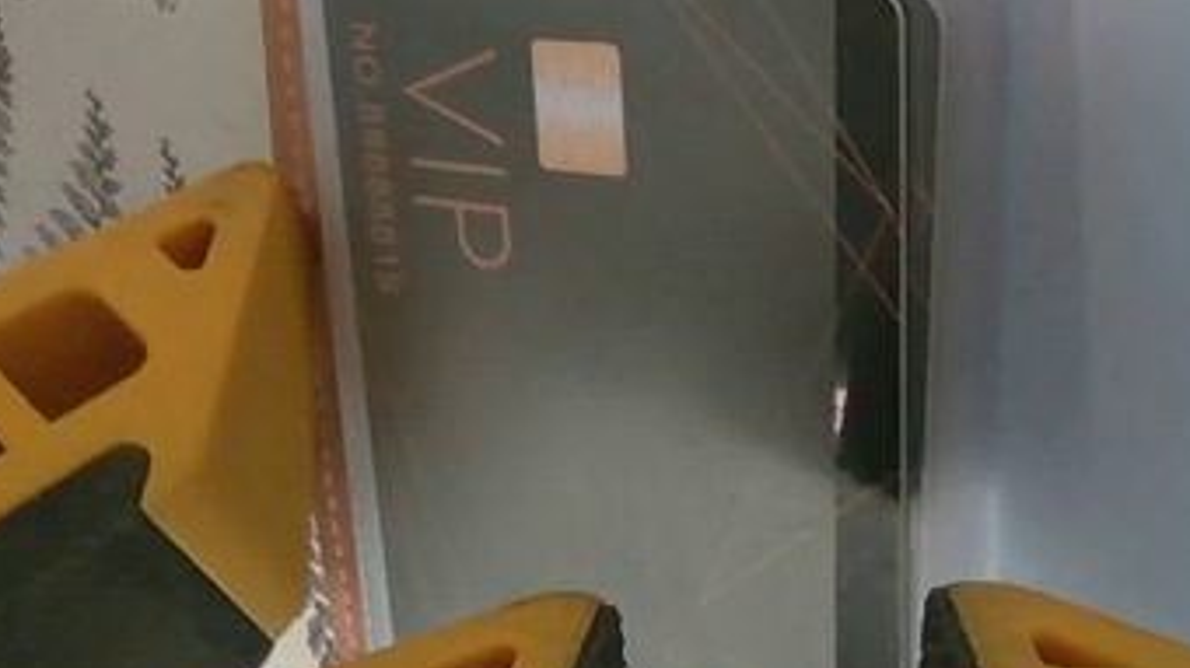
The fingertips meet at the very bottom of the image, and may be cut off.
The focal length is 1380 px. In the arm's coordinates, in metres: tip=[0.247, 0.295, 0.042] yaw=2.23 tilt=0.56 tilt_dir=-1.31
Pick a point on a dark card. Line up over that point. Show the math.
Dark card: at (607, 372)
Going straight down, the gripper lands at: (896, 529)
Offset right in the image ≈ -0.025 m
Offset up in the image ≈ 0.010 m
Image right, in the arm's axes = (cos(yaw), sin(yaw)) = (cos(2.23), sin(2.23)) = (-0.612, 0.790)
Image up, in the arm's axes = (-sin(yaw), cos(yaw)) = (-0.790, -0.612)
Move = offset right * image right + offset up * image up = -0.025 * (-0.612, 0.790) + 0.010 * (-0.790, -0.612) = (0.007, -0.026) m
Goal = tip + move = (0.247, 0.295) + (0.007, -0.026) = (0.254, 0.269) m
Distance to move = sqrt(0.007^2 + (-0.026)^2) = 0.027 m
Lined up to begin with (within 0.02 m)? 0.027 >= 0.02, so no
